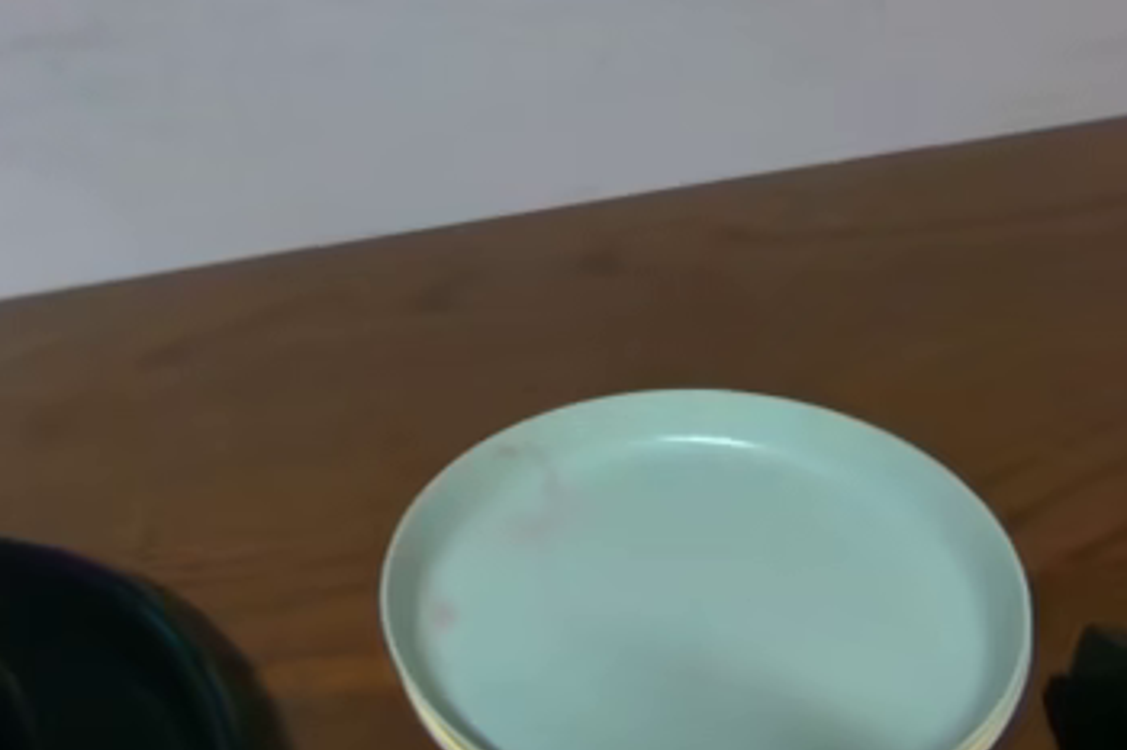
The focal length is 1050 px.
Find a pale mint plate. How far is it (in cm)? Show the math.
Pixel: (706, 613)
Edges: (384, 611), (1028, 611)
Apparent size = 1028 - 384 = 644 px
Real size ≈ 18.7 cm
Depth = focal length * real size / apparent size = 1050 * 18.7 / 644 = 30.5 cm
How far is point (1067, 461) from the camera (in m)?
0.373
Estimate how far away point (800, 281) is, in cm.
51.4
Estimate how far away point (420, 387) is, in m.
0.471
